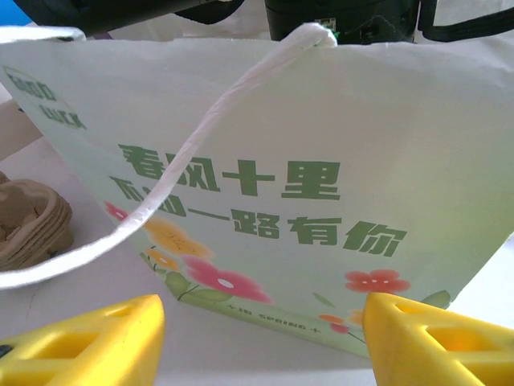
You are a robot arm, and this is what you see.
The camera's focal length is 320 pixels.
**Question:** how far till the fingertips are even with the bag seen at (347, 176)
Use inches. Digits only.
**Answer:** 0.8

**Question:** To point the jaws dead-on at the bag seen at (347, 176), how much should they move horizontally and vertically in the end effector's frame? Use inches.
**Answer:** right 1.0 and up 1.4

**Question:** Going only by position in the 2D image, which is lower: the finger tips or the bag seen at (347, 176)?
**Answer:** the finger tips

